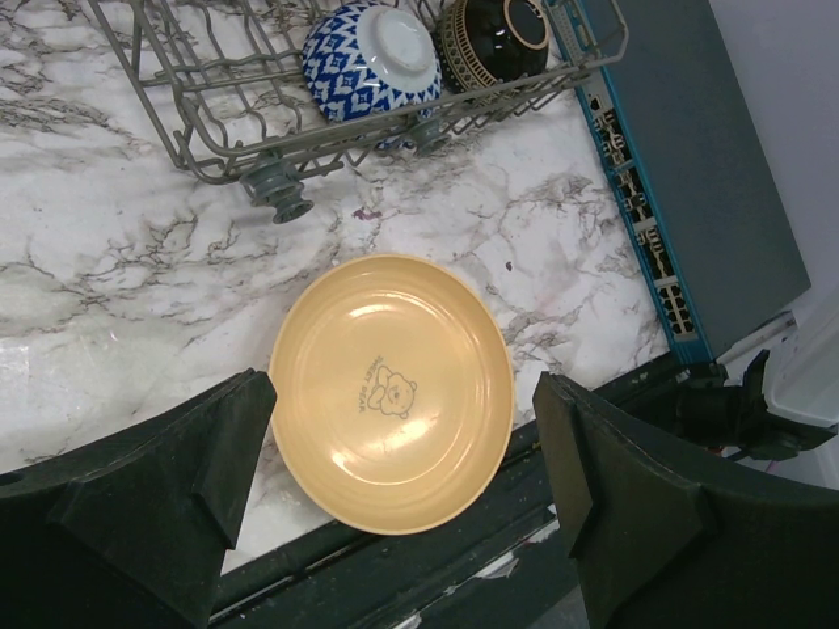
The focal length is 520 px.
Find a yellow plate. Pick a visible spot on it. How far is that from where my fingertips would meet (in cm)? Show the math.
Where the fingertips would meet: at (400, 385), depth: about 14.9 cm
Yellow plate: at (391, 374), depth: about 39.2 cm
Forward = object depth - fingertip depth = 39.2 - 14.9 = 24.3 cm
Right of the fingertips: about -1.8 cm
Down from the fingertips: about 2.2 cm
Total distance = sqrt(forward^2 + right^2 + down^2) = sqrt(24.3^2 + (-1.8)^2 + 2.2^2) = 24.5 cm
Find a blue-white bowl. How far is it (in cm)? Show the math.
Location: (371, 62)
Opposite edges: (305, 72), (431, 41)
Span in the image = sqrt((431 - 305)^2 + (72 - 41)^2) = 130 px
True span: about 9.9 cm
Depth = focal length * true span / span in the image = 520 * 9.9 / 130 = 39.6 cm
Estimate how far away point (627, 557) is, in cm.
8.7
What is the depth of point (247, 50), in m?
0.38
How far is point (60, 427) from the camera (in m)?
0.28
